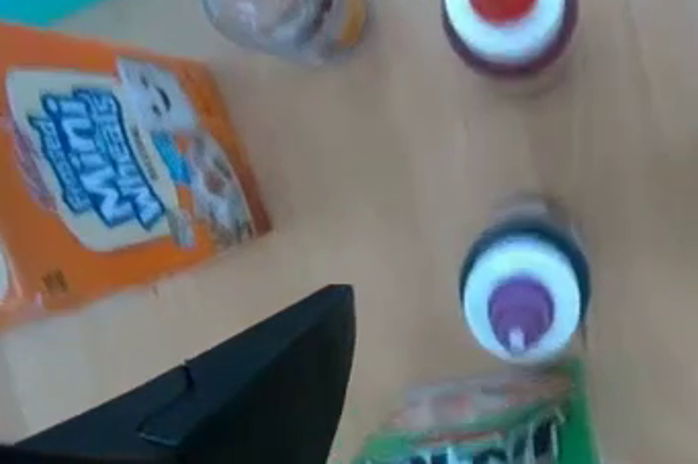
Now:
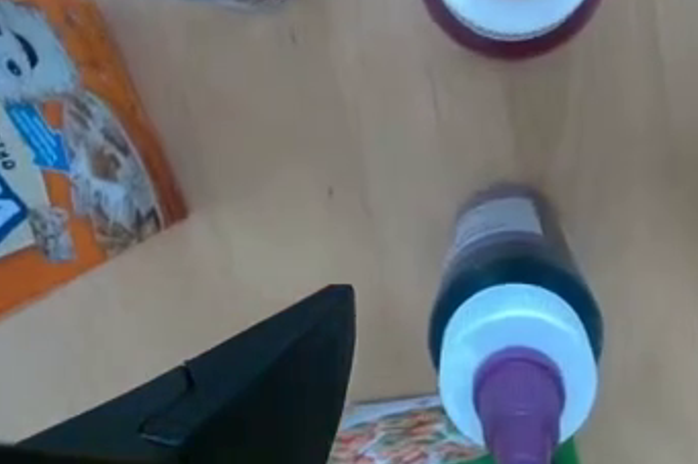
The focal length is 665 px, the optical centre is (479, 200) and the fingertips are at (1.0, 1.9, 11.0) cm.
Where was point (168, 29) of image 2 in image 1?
[264, 84]
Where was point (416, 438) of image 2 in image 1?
[458, 403]
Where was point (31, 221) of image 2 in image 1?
[168, 217]
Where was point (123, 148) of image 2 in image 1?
[227, 173]
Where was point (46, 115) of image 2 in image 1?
[177, 144]
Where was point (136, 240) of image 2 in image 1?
[236, 241]
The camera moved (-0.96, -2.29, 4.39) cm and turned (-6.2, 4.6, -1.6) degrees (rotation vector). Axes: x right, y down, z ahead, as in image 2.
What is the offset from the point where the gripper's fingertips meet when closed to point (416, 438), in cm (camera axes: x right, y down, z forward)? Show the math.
Match in image 1: (458, 403)
Lens distortion: small
Without the rotation = (458, 403) rotated by (6.2, -4.6, 1.6) degrees = (401, 326)
Shift in y = 326 - 438 = -112 px
Pixels from centre = 326 - 200 = 126 px
Depth = (focal length · move down - pixels from centre · move ahead) / shift = (665 · (-2.29) - 126 · 4.39) / (-112) = (-1522.85 - 553.14) / (-112) = -2075.99 / (-112) = 18.5 cm
Right of the camera = (x - centre x) · depth / focal length = (416 - 479) · 18.5 / 665 = -1.8 cm
Down from the camera = (y - centre y) · depth / focal length = (438 - 200) · 18.5 / 665 = 6.6 cm
From the fingertips = (right, down, depth) - fingertips = (-1.8, 6.6, 18.5) - (1.0, 1.9, 11.0) = (-2.8, 4.7, 7.5) cm
Would closing now pinch that exact spot? no
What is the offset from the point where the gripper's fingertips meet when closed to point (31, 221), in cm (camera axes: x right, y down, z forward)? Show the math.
Match in image 1: (168, 217)
Lens distortion: small
Without the rotation = (168, 217) rotated by (6.2, -4.6, 1.6) degrees = (99, 134)
Shift in y = 134 - 221 = -87 px
Pixels from centre = 134 - 200 = -66 px
Depth = (focal length · move down - pixels from centre · move ahead) / shift = (665 · (-2.29) - (-66) · 4.39) / (-87) = (-1522.85 - (-289.74)) / (-87) = -1233.11 / (-87) = 14.2 cm
Right of the camera = (x - centre x) · depth / focal length = (31 - 479) · 14.2 / 665 = -9.6 cm
Down from the camera = (y - centre y) · depth / focal length = (221 - 200) · 14.2 / 665 = 0.4 cm
From the fingertips = (right, down, depth) - fingertips = (-9.6, 0.4, 14.2) - (1.0, 1.9, 11.0) = (-10.6, -1.5, 3.2) cm
Would closing now pinch that exact spot? no
